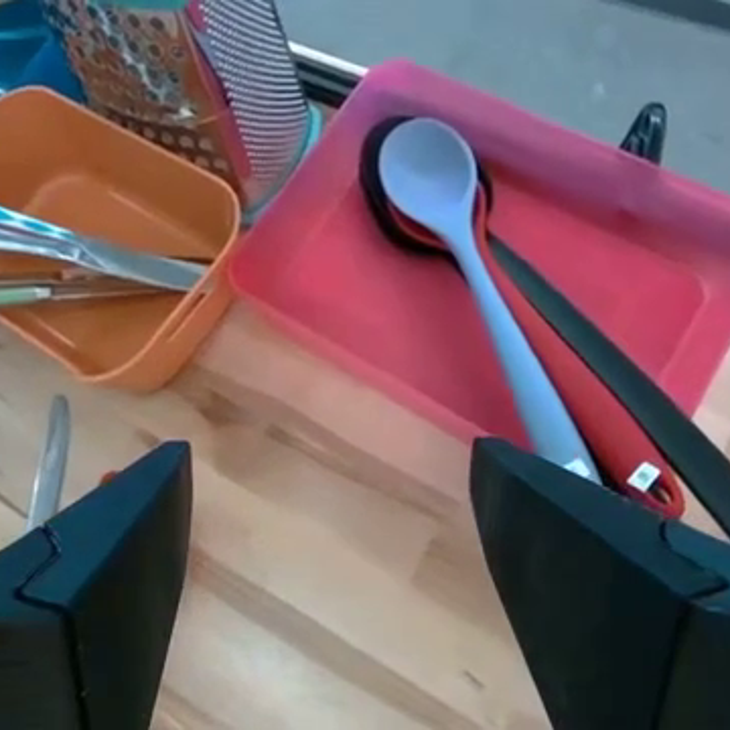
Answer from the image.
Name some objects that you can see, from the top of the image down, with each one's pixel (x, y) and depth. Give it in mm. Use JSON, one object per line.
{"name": "metal grater", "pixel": [246, 43], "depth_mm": 363}
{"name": "metal grater", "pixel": [144, 71], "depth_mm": 366}
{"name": "light blue spoon", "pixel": [426, 169], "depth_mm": 414}
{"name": "red spoon", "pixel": [627, 459], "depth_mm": 297}
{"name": "silver butter knife", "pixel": [45, 497], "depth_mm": 426}

